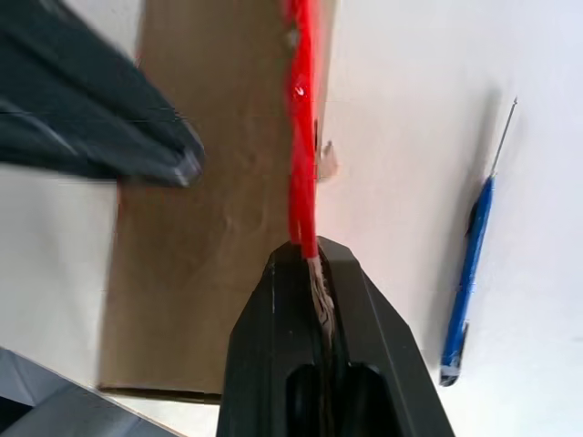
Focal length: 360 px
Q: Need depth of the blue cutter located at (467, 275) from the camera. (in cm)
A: 18.6 centimeters
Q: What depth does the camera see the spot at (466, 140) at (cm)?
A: 19.7 centimeters
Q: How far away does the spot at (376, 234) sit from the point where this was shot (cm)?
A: 19.6 centimeters
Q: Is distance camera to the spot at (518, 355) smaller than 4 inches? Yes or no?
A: no
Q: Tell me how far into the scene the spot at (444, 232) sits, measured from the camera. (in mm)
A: 196 millimeters
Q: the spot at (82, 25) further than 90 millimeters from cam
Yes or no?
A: no
